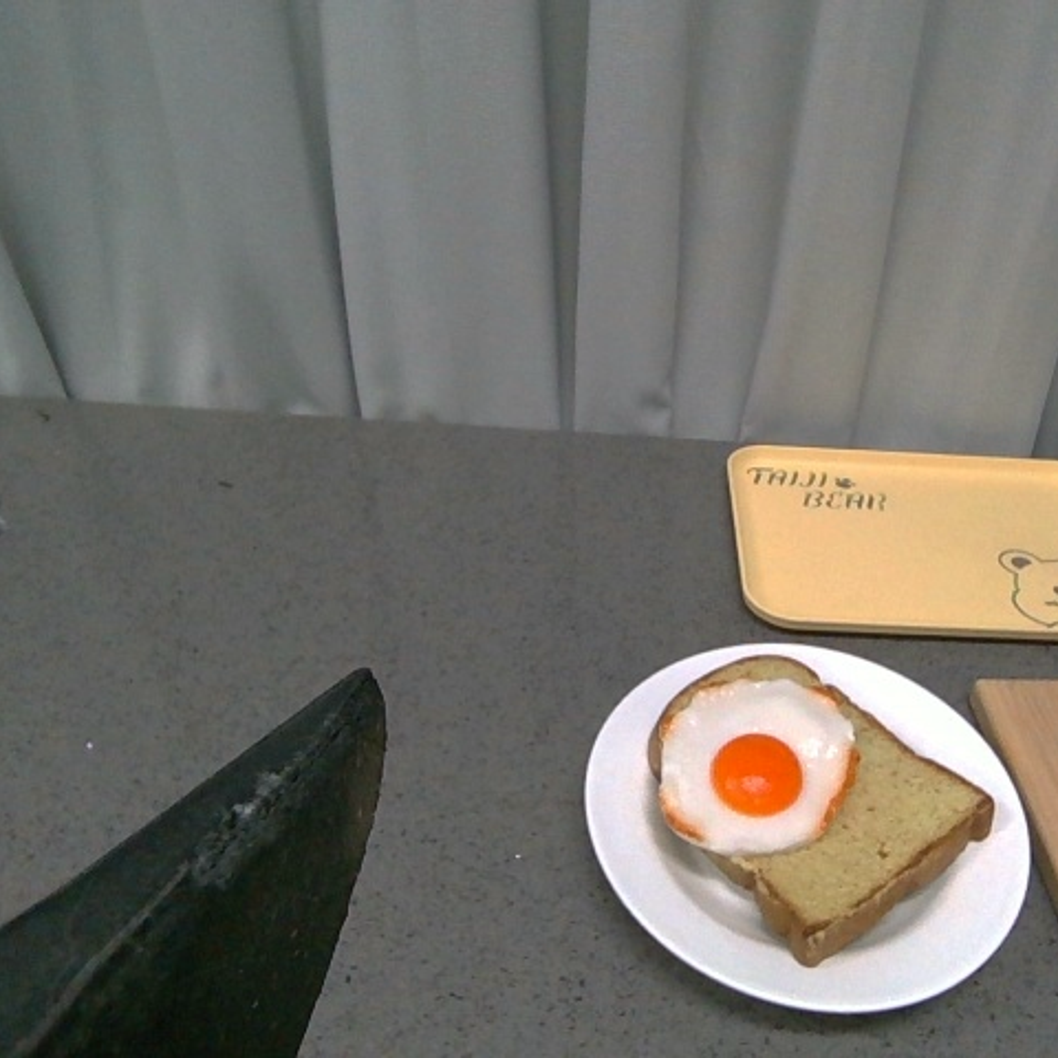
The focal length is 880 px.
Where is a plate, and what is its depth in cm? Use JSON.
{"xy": [937, 935], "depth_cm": 35.8}
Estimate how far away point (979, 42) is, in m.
0.590
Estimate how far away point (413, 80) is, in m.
0.607
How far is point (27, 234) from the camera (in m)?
0.694
